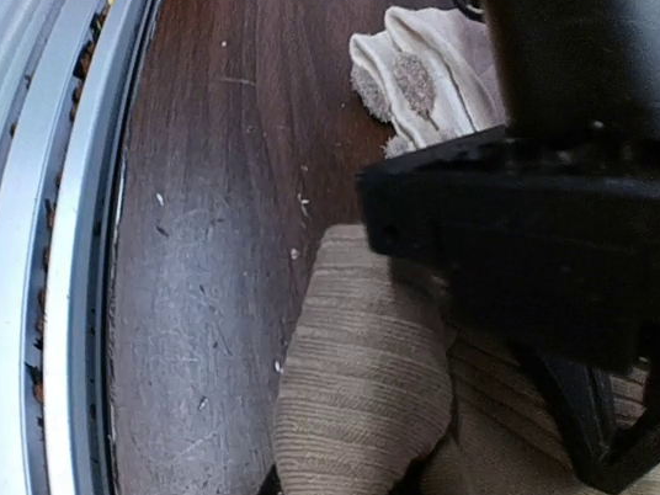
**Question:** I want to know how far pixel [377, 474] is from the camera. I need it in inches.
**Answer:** 2.7in

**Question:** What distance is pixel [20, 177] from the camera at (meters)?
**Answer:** 0.124m

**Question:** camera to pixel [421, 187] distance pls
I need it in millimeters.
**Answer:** 51mm

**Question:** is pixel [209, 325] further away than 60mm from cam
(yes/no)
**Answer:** yes

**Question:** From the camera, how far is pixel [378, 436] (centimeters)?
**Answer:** 7.0cm

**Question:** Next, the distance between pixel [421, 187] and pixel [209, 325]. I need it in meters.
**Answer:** 0.081m

